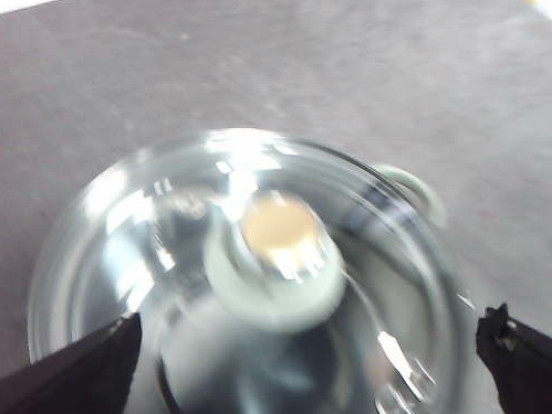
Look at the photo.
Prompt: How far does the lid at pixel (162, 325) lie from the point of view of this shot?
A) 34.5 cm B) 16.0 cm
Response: A) 34.5 cm

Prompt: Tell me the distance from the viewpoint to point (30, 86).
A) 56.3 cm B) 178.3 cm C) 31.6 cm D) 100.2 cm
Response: A) 56.3 cm

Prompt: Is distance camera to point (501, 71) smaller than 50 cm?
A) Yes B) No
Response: B) No

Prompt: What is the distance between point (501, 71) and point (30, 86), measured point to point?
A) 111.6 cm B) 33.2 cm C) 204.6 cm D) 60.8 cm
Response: D) 60.8 cm

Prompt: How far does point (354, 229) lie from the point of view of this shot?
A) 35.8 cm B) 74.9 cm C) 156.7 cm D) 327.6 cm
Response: A) 35.8 cm

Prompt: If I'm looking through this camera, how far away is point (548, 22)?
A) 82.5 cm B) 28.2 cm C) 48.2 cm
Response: A) 82.5 cm

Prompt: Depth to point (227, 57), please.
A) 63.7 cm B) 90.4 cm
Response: A) 63.7 cm

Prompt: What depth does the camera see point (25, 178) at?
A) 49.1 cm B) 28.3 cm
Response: A) 49.1 cm

